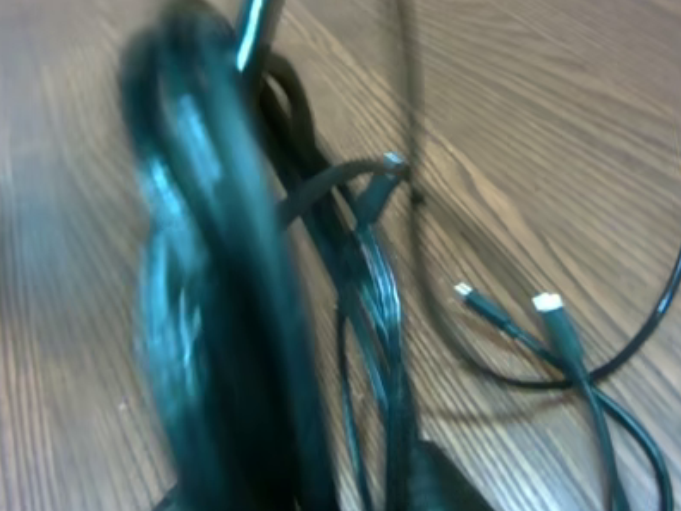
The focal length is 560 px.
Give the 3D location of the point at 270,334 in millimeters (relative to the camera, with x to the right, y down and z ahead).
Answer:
(-10, 12, 82)

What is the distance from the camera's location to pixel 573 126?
1.178 feet

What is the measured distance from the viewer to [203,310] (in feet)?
0.26

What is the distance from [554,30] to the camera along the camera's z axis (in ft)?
1.40

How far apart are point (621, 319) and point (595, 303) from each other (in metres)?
0.01

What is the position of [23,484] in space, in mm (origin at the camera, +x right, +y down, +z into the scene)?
(-158, 114, 273)

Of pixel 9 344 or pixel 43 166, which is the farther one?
pixel 43 166

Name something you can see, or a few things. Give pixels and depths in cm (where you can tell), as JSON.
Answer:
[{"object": "cables", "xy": [377, 300]}, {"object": "silver-tipped plug", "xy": [547, 307], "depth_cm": 28.1}]

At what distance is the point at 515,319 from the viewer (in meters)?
0.28

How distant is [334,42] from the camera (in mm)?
469

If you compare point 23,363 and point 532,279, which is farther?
point 23,363

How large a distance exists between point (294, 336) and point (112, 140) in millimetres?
408

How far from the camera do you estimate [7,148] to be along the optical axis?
1.501ft

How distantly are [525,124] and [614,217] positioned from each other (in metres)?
0.09

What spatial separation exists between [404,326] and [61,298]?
0.21 meters

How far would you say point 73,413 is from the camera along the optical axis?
0.959 ft

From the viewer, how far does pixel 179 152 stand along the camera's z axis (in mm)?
81

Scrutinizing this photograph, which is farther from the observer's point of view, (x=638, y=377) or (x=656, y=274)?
(x=656, y=274)
